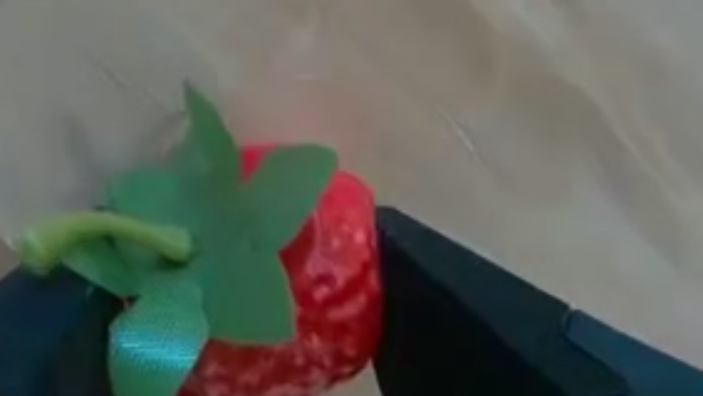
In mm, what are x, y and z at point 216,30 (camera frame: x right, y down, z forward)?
(-17, -21, 99)

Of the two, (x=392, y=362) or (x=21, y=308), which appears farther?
(x=392, y=362)

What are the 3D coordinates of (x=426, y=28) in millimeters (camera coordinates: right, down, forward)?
(9, -21, 99)

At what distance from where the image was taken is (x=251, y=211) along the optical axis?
8.9 cm

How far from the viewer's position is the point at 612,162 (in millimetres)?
108

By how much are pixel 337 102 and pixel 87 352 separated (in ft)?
0.15

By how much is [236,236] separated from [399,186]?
0.096 ft

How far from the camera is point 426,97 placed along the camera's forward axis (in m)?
0.10

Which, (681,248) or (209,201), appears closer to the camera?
(209,201)

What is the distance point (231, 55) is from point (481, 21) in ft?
0.10

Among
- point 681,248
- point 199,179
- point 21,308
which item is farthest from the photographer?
point 681,248

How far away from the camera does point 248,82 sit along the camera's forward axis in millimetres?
102

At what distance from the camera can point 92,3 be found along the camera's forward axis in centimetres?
9.7

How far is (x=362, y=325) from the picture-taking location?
0.09 meters

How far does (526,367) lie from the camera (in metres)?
0.07

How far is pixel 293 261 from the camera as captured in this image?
0.09m

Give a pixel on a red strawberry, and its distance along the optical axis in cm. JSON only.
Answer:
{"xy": [266, 305], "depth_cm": 8.5}
